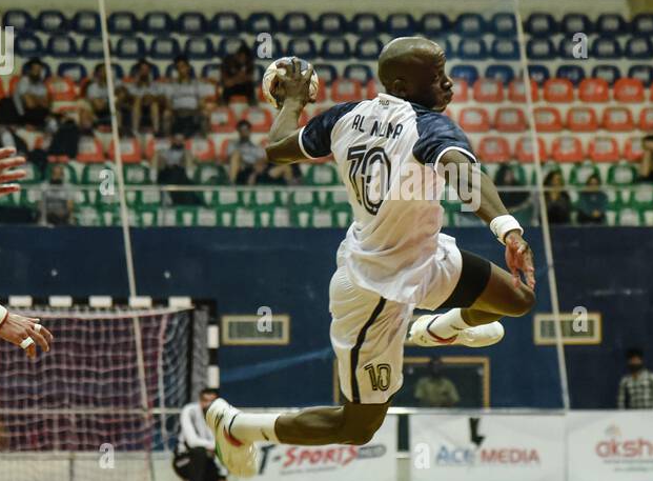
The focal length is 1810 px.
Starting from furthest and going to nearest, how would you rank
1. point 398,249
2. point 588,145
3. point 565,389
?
point 588,145 > point 565,389 > point 398,249

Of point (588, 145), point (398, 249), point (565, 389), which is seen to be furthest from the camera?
point (588, 145)

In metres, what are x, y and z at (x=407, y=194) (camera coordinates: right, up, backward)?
(0.35, 0.20, -7.77)

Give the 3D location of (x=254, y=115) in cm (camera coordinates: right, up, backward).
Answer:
(-109, 191, -2778)

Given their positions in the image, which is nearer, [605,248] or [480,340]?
[480,340]

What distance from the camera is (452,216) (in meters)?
22.4

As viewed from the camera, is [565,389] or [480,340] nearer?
[480,340]

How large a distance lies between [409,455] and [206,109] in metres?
7.30

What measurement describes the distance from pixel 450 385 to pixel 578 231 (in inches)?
112

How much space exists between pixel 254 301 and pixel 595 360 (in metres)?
4.70

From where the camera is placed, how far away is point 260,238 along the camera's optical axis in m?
24.6

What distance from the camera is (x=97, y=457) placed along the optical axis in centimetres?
2227

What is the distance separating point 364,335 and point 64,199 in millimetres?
16662

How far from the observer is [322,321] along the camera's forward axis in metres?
24.3

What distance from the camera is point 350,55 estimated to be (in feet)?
99.3

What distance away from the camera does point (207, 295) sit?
80.8 feet

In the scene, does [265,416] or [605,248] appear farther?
[605,248]

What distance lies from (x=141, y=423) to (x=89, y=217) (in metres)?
3.37

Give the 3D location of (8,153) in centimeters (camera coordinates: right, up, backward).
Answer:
(-100, 27, -576)

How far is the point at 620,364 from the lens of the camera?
24.5 metres

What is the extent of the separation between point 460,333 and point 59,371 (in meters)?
14.6

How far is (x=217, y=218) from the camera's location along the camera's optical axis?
2432 centimetres

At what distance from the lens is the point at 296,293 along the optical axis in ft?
80.6
